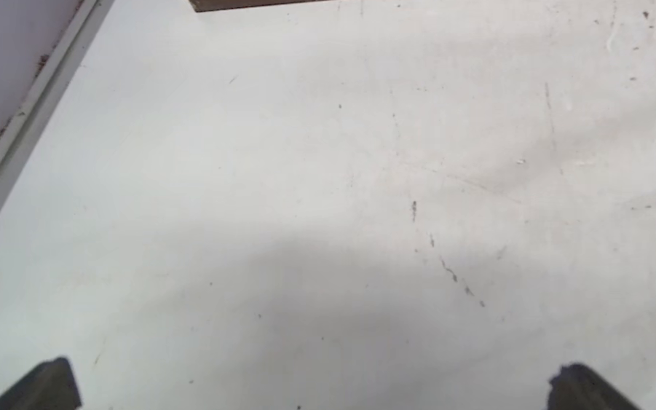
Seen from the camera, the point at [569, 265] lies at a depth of 16.9 centimeters.
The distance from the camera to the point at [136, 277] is 21.0 centimeters.
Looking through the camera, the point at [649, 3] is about 20.5 centimeters away.
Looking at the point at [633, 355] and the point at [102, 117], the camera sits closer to the point at [633, 355].
